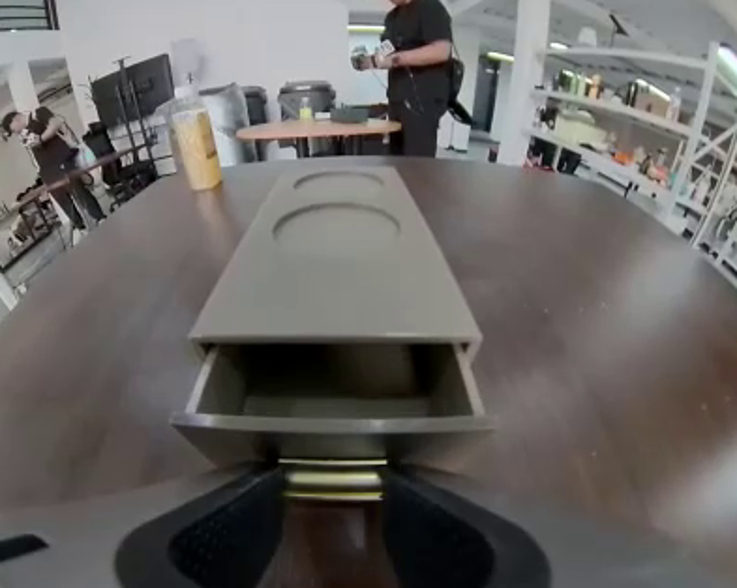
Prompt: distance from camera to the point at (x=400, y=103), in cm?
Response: 165.5 cm.

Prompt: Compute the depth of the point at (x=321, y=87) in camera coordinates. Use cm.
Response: 249.7 cm.

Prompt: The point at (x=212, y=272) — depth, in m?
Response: 0.235 m.

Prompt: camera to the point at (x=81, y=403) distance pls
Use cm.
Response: 11.9 cm.

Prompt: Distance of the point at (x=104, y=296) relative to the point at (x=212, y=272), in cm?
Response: 10.9 cm.

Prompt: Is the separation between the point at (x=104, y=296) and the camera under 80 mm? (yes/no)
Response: No.

